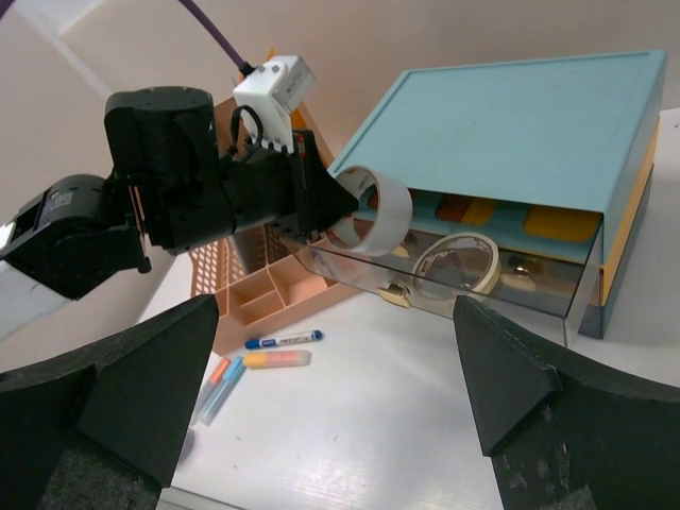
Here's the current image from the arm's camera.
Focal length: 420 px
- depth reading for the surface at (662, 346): 470 millimeters
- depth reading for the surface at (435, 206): 532 millimeters
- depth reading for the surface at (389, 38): 704 millimeters
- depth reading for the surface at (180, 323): 118 millimeters
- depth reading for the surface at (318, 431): 579 millimeters
